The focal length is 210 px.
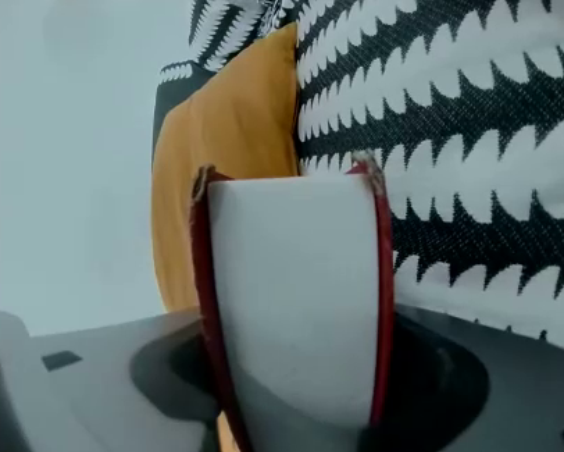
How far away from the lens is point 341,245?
2.90 inches

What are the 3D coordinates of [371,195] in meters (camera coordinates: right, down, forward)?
(0.032, -0.011, 0.071)

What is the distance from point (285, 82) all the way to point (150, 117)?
525 mm

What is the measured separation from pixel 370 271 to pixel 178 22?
91.3cm

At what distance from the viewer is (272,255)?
0.254 feet

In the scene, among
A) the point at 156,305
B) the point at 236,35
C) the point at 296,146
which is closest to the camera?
the point at 296,146

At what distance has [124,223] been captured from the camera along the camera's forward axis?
531 millimetres

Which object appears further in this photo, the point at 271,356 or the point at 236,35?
the point at 236,35

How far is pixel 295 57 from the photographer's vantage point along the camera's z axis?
0.672 ft

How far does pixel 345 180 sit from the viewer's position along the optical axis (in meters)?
0.072

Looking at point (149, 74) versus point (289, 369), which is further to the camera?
point (149, 74)

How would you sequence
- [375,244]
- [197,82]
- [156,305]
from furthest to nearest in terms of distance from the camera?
[156,305], [197,82], [375,244]

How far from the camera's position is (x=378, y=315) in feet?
0.246

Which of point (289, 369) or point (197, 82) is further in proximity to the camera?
point (197, 82)

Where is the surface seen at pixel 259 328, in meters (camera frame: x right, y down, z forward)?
(-0.010, 0.041, 0.082)

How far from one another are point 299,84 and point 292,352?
0.796ft

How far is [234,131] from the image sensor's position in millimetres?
230

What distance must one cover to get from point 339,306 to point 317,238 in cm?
2.8

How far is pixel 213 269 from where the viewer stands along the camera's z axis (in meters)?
0.082

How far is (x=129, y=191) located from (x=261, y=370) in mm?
627

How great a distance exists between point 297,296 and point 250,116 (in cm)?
21.0

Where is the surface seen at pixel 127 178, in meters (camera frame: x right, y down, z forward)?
(-0.440, -0.119, 0.524)

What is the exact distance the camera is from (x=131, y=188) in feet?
1.738
